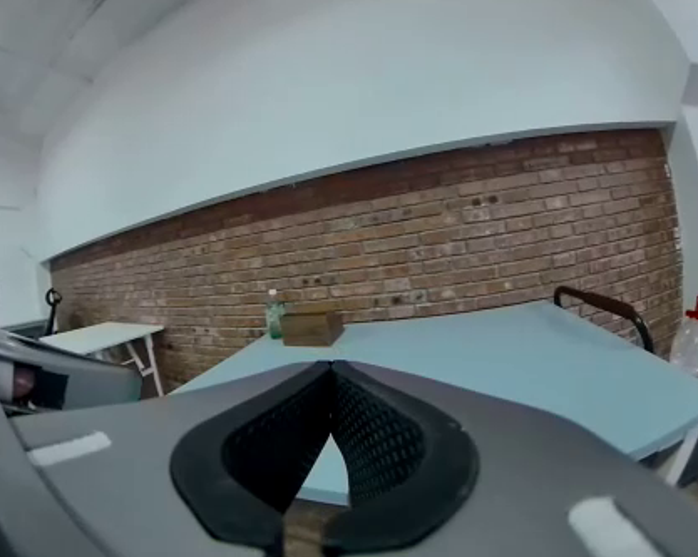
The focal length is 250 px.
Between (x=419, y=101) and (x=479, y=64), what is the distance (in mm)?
294

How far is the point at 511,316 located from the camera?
2.764 feet

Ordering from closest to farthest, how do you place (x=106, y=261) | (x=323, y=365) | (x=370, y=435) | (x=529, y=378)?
(x=370, y=435), (x=323, y=365), (x=529, y=378), (x=106, y=261)

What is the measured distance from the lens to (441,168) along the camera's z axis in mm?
930

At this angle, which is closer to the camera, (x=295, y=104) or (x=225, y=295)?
(x=295, y=104)

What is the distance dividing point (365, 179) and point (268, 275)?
0.63m

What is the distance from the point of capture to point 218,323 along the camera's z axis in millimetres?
1286

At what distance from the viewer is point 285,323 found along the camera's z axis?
0.90 metres

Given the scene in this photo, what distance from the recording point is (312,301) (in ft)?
3.73

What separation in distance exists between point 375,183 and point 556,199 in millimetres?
757

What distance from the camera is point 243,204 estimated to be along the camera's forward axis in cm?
115.4

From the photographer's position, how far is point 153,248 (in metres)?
1.35

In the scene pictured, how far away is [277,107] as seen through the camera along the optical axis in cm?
90.1

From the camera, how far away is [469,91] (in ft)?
2.40

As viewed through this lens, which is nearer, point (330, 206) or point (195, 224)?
point (330, 206)

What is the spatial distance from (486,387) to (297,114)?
1.10 meters

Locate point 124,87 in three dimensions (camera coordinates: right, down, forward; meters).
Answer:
(-1.642, -1.342, 1.114)

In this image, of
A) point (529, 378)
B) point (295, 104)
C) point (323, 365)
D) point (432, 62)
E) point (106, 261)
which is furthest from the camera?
point (106, 261)

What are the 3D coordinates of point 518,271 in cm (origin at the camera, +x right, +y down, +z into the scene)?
(67.6, -1.1, 92.2)

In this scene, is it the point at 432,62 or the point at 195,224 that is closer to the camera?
the point at 432,62

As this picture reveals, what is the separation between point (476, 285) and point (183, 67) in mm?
1916

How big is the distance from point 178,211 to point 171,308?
622 mm

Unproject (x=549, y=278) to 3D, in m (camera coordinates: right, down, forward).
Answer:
(0.814, 0.023, 0.893)
